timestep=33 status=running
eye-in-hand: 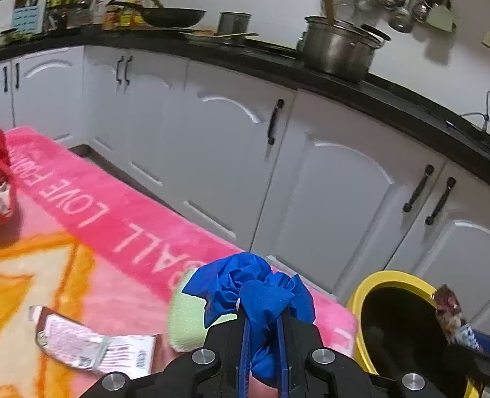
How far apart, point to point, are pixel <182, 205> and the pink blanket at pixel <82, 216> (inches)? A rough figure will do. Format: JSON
{"answer_in": 31}
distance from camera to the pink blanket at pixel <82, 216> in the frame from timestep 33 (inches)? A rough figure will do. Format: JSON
{"answer_in": 13}
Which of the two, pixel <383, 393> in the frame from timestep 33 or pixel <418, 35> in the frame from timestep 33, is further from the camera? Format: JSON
{"answer": "pixel <418, 35> in the frame from timestep 33"}
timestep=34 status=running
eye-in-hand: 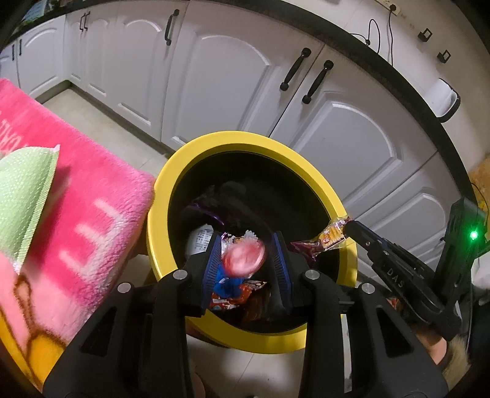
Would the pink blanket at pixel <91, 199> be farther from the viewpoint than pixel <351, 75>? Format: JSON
{"answer": false}
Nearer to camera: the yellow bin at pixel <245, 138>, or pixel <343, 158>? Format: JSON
{"answer": "yellow bin at pixel <245, 138>"}
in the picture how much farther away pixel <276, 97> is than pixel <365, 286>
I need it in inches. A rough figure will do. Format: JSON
{"answer_in": 14}
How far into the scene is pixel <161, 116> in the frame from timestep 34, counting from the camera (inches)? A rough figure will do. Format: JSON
{"answer_in": 25}
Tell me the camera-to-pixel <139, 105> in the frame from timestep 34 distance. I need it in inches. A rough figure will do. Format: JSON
{"answer_in": 25}
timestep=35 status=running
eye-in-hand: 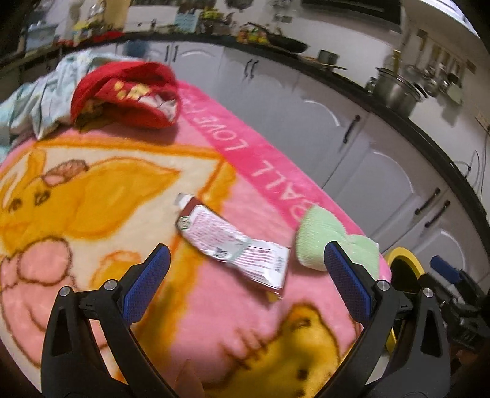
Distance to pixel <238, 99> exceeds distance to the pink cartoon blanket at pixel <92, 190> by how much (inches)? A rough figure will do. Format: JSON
{"answer_in": 39}
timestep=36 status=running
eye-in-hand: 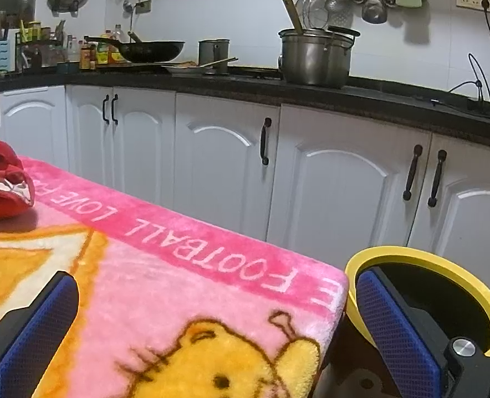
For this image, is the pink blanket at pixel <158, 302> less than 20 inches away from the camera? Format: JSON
{"answer": true}
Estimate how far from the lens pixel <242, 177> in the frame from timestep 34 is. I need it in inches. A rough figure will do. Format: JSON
{"answer_in": 12}
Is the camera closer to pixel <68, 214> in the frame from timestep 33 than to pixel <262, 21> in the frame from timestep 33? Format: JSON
{"answer": true}
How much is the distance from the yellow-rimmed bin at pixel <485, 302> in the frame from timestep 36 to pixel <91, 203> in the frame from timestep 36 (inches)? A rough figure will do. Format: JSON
{"answer_in": 26}
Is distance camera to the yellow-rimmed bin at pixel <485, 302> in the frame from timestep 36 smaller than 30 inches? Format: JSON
{"answer": true}
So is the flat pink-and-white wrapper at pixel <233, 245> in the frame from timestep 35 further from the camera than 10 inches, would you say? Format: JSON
{"answer": false}
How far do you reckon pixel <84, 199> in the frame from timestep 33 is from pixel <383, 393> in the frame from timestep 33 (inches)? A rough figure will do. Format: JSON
{"answer_in": 16}
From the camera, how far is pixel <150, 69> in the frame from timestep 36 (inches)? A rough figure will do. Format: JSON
{"answer_in": 49}
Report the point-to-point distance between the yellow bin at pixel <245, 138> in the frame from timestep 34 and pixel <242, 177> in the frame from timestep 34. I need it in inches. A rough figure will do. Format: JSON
{"answer_in": 3}
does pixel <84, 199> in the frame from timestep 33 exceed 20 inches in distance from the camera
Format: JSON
{"answer": false}
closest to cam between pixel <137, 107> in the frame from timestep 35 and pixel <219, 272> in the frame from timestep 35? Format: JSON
{"answer": "pixel <219, 272> in the frame from timestep 35"}
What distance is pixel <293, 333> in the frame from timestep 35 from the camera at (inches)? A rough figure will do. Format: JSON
{"answer_in": 5}
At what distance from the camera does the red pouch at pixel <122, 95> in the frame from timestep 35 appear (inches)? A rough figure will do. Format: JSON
{"answer_in": 8}
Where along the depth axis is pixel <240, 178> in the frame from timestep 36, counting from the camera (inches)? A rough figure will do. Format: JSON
{"answer_in": 39}
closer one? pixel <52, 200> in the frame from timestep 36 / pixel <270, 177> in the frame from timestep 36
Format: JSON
{"answer": "pixel <52, 200> in the frame from timestep 36"}
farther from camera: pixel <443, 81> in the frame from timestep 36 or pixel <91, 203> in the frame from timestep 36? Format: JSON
{"answer": "pixel <443, 81> in the frame from timestep 36"}
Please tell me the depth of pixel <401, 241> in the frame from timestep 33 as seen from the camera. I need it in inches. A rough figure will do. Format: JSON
{"answer_in": 25}
